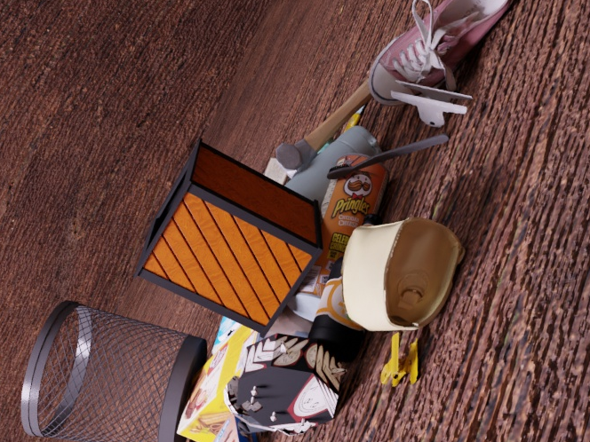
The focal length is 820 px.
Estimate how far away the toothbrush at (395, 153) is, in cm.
101.8
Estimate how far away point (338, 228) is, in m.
1.005
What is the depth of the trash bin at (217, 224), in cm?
100.1
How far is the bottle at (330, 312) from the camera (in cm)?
95.0
